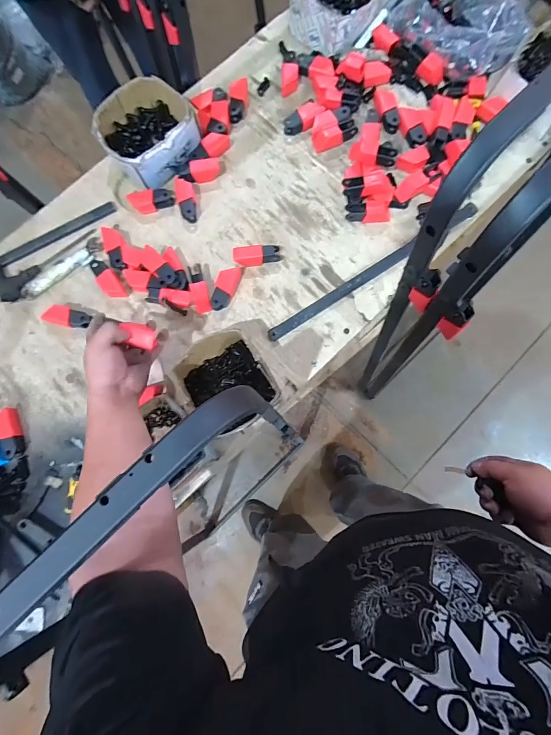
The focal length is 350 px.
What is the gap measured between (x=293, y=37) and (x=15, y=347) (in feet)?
2.88

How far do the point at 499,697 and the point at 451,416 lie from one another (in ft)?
4.23

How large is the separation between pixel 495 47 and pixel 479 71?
7.2 centimetres

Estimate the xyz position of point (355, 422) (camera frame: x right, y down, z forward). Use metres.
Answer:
(0.310, 0.214, 1.365)

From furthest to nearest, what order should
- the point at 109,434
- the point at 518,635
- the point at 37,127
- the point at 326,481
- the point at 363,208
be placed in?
1. the point at 37,127
2. the point at 326,481
3. the point at 363,208
4. the point at 109,434
5. the point at 518,635

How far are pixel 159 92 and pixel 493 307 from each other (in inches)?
51.63

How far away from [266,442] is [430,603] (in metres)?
1.05

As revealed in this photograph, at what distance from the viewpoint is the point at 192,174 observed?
0.69 meters

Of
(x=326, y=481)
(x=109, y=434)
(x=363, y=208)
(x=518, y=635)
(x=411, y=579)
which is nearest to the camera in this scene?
(x=518, y=635)

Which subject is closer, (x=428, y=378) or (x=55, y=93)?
(x=428, y=378)

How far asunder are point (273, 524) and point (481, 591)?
39.19 inches

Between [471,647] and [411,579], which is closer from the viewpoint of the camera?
[471,647]

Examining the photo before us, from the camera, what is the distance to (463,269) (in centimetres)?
44.1

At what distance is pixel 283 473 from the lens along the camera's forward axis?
130.0 centimetres

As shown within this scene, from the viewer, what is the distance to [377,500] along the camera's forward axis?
0.85 m

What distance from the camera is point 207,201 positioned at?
69.4 cm

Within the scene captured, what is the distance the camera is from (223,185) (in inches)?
27.70

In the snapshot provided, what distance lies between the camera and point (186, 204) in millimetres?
683

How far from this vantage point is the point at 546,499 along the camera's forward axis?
1.337 ft

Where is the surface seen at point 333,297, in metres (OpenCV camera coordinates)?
(0.107, -0.130, 0.652)

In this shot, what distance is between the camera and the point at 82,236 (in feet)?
2.28

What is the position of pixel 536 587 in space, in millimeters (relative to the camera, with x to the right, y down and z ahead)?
(189, 159, 255)

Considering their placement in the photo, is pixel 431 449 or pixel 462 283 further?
pixel 431 449
